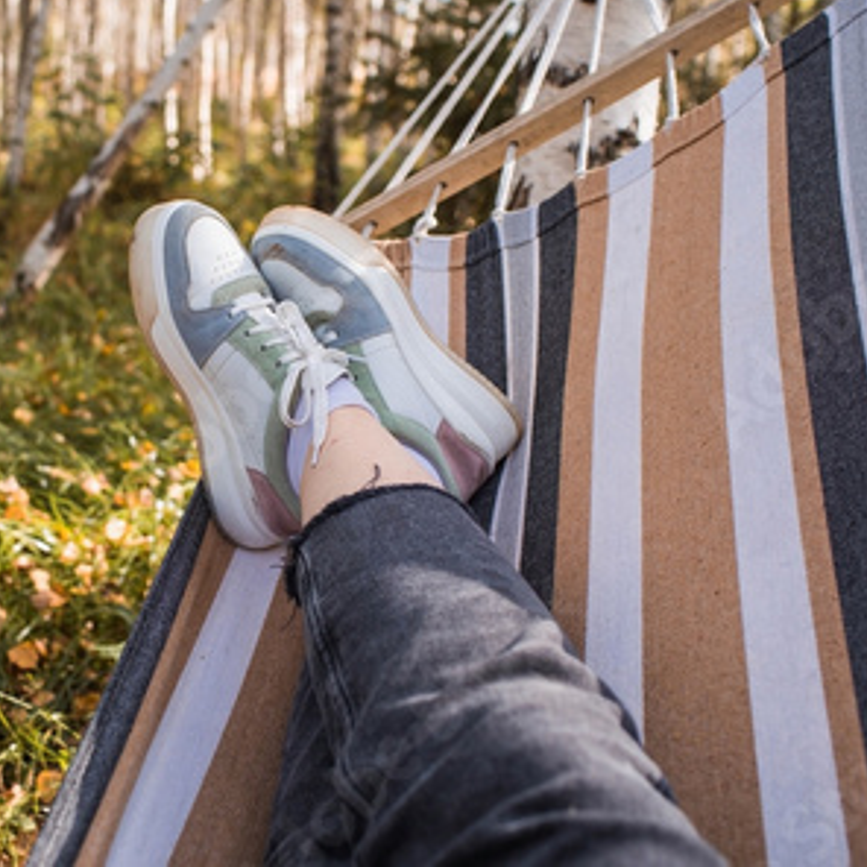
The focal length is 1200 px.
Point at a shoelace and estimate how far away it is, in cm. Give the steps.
Pixel: (297, 361)
Edge pixels: (262, 294), (320, 452)
Span in the image = sqrt((320 - 262)**2 + (452 - 294)**2) = 168 px
Physical span ~ 11.3 cm
Depth = focal length * physical span / span in the image = 1200 * 11.3 / 168 = 80.7 cm
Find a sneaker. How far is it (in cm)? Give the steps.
Pixel: (229, 364)
Edge pixels: (177, 203), (288, 537)
Span in the image = sqrt((288 - 177)**2 + (537 - 203)**2) = 352 px
Physical span ~ 24.3 cm
Depth = focal length * physical span / span in the image = 1200 * 24.3 / 352 = 82.8 cm
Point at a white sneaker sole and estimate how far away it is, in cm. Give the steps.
Pixel: (194, 385)
Edge pixels: (139, 218), (253, 546)
Span in the image = sqrt((253 - 139)**2 + (546 - 218)**2) = 347 px
Physical span ~ 24.0 cm
Depth = focal length * physical span / span in the image = 1200 * 24.0 / 347 = 83.0 cm
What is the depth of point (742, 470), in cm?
65.3
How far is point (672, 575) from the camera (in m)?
0.645
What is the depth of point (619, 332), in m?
0.757
